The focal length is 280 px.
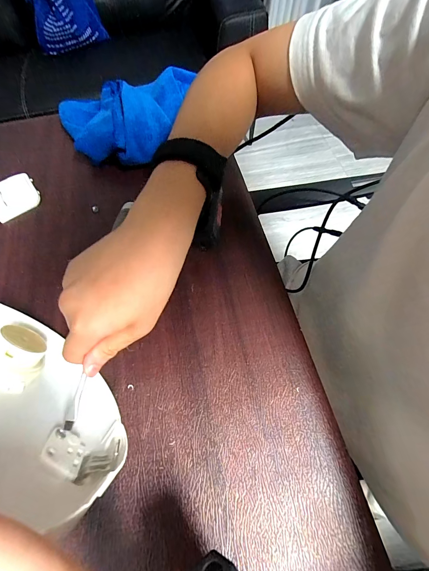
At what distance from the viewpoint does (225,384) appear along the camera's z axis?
0.273m

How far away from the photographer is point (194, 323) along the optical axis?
0.296 m

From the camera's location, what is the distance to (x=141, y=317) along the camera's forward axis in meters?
0.195

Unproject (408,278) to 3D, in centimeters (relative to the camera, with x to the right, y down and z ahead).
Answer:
(14.2, -0.6, 22.6)

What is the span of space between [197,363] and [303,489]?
4.96 inches

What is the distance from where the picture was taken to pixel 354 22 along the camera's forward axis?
0.209 metres

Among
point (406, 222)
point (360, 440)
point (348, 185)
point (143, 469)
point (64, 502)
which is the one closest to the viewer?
point (64, 502)

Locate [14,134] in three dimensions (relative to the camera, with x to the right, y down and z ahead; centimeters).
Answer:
(-32.8, -24.8, 41.6)

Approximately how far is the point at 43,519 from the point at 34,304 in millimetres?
211

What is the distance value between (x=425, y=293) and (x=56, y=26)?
1458mm

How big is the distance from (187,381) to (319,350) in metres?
0.206

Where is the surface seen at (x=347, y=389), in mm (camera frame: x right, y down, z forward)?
(142, 111, 335)

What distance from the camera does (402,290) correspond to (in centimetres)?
23.4

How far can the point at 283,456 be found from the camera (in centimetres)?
25.2

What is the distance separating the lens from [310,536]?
0.232 m

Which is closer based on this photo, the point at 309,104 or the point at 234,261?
the point at 309,104

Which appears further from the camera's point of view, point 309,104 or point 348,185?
point 348,185

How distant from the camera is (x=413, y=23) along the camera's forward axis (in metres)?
0.189

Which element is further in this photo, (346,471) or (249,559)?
(346,471)

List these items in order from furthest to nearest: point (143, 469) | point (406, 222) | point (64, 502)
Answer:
point (143, 469), point (406, 222), point (64, 502)

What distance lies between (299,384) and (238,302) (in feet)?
0.309

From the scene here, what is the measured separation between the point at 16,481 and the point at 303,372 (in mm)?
230

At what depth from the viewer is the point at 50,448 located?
0.596ft
